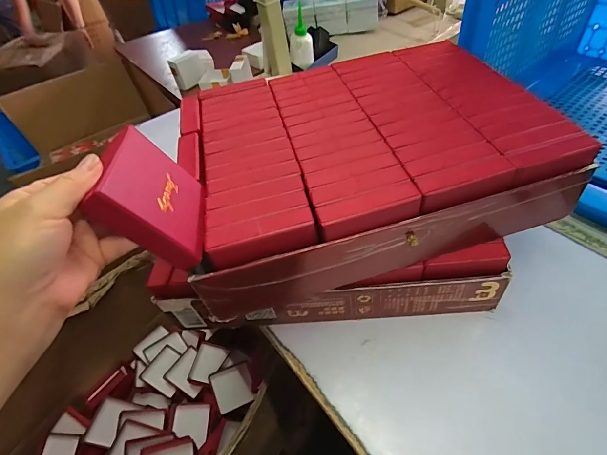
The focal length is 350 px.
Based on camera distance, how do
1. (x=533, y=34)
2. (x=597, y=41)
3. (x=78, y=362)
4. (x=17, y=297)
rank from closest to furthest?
(x=17, y=297)
(x=533, y=34)
(x=597, y=41)
(x=78, y=362)

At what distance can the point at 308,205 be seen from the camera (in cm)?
30.1

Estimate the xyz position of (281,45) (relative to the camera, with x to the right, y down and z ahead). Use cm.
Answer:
(-5.0, -43.5, 83.8)

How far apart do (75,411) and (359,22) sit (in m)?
1.268

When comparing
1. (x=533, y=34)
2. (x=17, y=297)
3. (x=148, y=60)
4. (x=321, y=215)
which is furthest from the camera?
(x=148, y=60)

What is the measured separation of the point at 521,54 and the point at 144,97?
3.906 ft

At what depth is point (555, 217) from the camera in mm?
355

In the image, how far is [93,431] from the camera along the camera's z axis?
2.636 ft

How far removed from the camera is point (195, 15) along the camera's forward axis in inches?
56.69

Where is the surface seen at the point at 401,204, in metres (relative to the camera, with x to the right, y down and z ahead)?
(0.085, -0.019, 0.291)

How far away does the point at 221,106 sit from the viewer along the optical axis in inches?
17.60

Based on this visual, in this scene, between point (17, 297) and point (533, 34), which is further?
point (533, 34)

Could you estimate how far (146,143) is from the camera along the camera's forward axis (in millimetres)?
308

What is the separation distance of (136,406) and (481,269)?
82.9 centimetres

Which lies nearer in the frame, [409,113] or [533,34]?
[409,113]

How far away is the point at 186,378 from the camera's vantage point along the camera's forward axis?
2.809 feet

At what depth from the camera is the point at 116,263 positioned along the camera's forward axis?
2.861 ft

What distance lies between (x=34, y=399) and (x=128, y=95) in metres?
1.014

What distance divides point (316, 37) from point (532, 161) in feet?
2.505

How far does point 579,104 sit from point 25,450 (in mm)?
1402

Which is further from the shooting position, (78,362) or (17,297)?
(78,362)

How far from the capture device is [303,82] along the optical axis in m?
0.456

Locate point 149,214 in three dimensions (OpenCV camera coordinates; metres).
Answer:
(-0.112, -0.010, 0.268)
